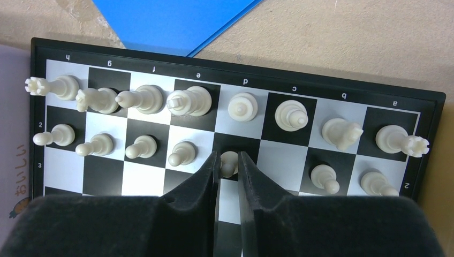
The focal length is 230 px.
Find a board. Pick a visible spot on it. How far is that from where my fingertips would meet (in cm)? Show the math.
Where the fingertips would meet: at (228, 156), depth ≈ 15.0 cm
Board: at (286, 152), depth ≈ 15.5 cm
Ahead = object depth - fingertip depth = 15.5 - 15.0 = 0.5 cm
Right of the fingertips ≈ 3.8 cm
Down from the fingertips ≈ -0.1 cm
Distance = √(ahead² + right² + down²) = √(0.5² + 3.8² + (-0.1)²) = 3.8 cm
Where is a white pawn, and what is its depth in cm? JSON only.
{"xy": [62, 135], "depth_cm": 16.3}
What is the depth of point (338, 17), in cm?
15.6
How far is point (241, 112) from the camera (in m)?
0.148
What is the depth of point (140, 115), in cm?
16.2
